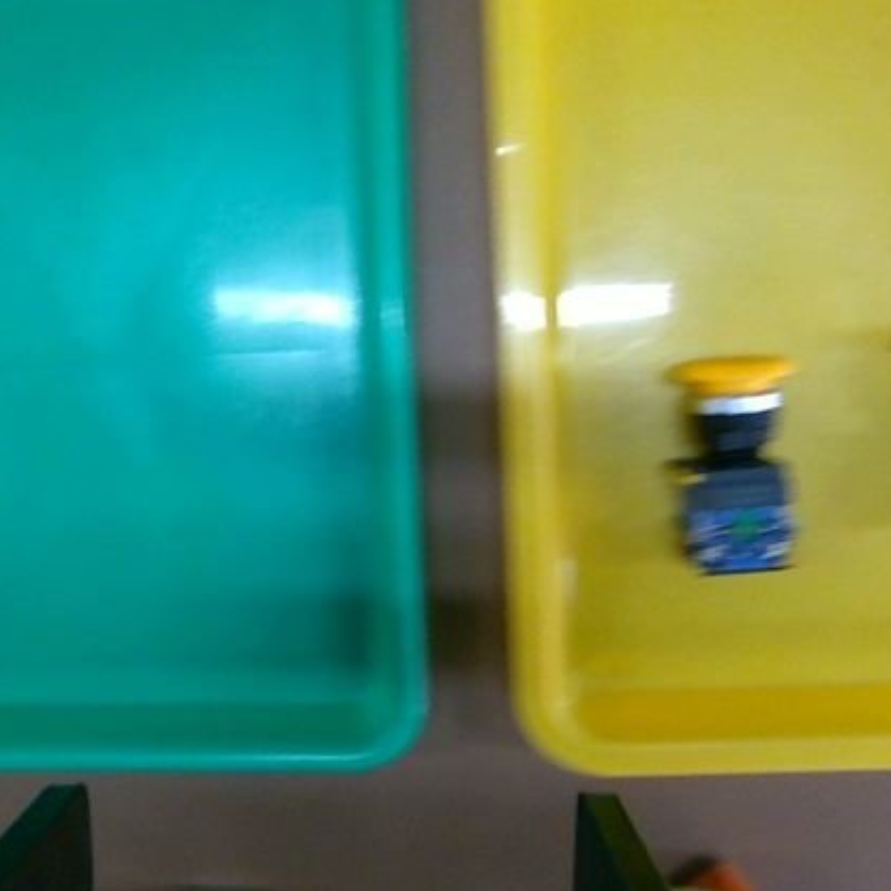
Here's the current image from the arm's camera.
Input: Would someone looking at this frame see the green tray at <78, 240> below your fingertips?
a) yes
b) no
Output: b
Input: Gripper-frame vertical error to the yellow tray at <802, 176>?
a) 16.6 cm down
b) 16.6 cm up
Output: b
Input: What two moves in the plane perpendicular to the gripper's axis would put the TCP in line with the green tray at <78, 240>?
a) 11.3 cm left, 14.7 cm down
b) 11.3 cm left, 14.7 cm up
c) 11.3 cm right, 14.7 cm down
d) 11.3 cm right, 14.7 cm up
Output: b
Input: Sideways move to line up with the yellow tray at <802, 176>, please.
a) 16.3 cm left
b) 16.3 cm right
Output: b
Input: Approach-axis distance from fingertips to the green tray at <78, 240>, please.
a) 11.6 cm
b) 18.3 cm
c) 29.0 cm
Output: b
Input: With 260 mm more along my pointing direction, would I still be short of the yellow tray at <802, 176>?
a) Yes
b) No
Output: b
